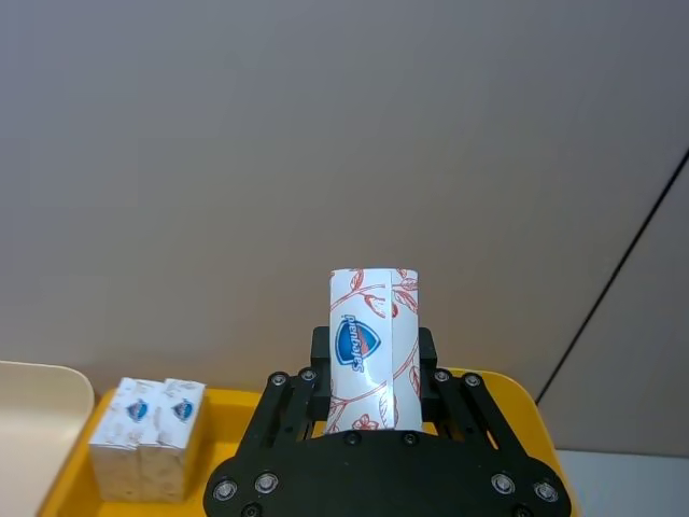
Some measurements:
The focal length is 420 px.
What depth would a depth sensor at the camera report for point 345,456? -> Estimated at 4.5 inches.
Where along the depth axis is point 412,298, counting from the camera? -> Point 412,298 sits about 6.3 inches away.
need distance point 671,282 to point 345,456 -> They're about 12.7 inches apart.
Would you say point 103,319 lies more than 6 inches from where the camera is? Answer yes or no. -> yes
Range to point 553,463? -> I'd estimate 12.9 inches.
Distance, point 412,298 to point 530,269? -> The distance is about 7.5 inches.
